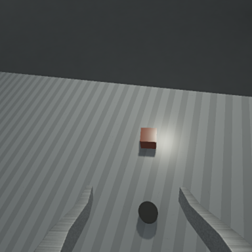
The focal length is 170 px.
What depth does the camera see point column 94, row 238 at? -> 31.0 cm
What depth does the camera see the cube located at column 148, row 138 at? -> 36.9 cm
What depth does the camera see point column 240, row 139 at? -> 37.8 cm
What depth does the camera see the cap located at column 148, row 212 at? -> 29.8 cm
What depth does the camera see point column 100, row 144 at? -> 41.6 cm
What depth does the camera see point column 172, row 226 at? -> 30.7 cm
